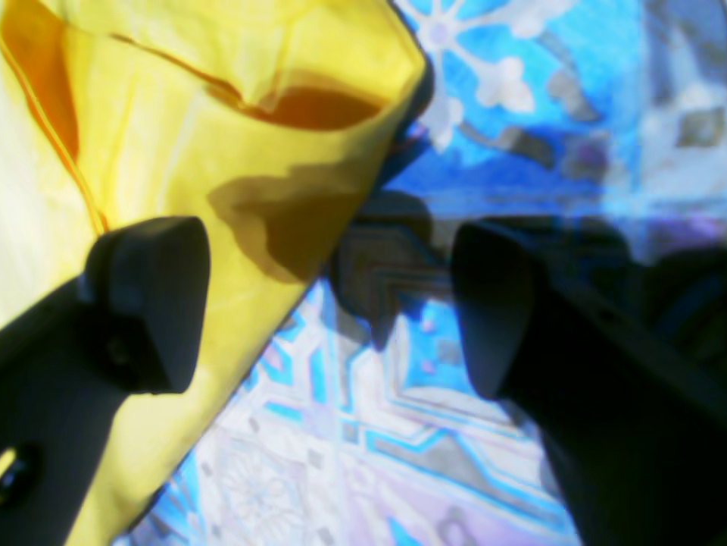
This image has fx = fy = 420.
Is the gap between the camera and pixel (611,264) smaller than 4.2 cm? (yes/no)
No.
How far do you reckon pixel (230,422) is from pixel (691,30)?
19.4 cm.
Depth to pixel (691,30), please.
8.7 cm.
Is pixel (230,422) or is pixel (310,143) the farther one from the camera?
Pixel (230,422).
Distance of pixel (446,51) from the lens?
11.0 cm.
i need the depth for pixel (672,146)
9.1 cm.
